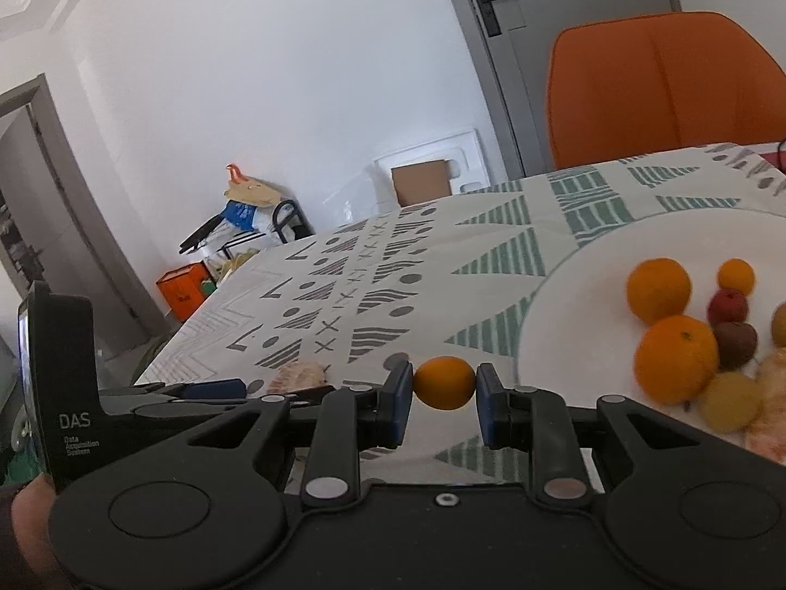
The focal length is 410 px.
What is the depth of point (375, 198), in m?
1.595
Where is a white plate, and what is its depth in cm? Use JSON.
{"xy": [599, 252], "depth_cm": 23.2}
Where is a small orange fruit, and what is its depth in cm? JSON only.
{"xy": [444, 384], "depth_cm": 12.7}
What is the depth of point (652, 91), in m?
0.581
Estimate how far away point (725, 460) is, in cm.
5.5
